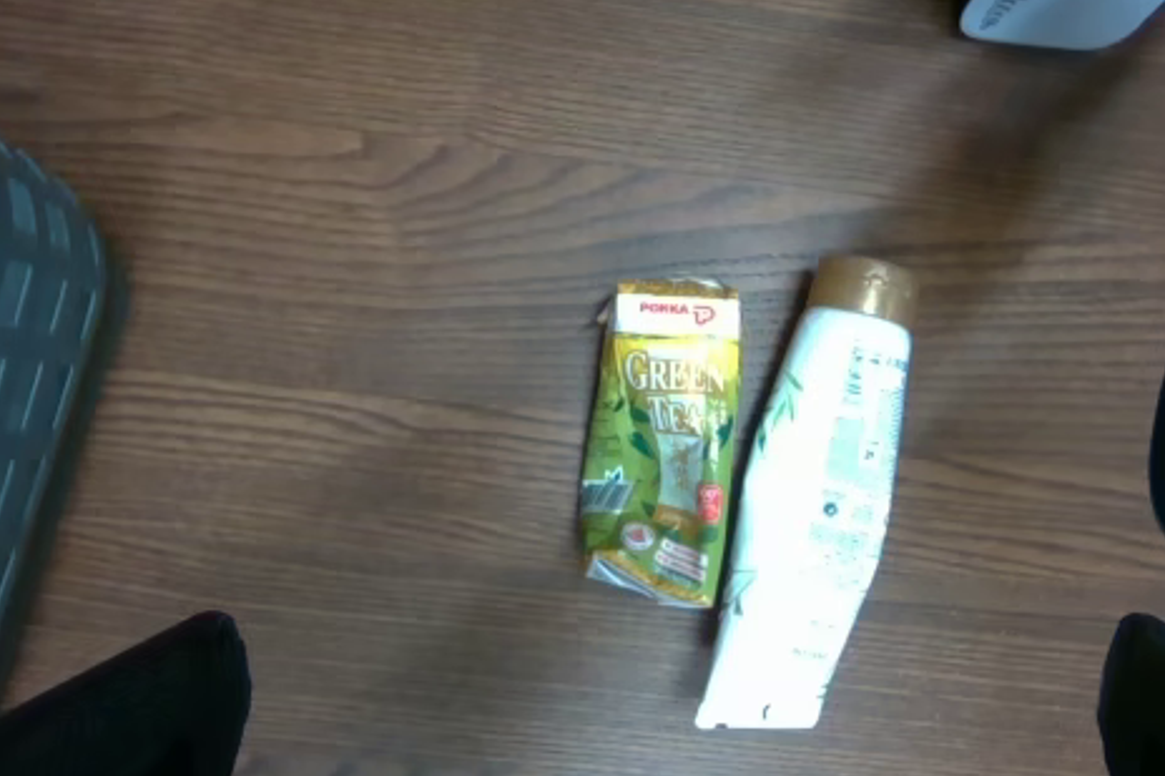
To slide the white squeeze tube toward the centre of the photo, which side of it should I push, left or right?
Right.
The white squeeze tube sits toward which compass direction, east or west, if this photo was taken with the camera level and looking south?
West.
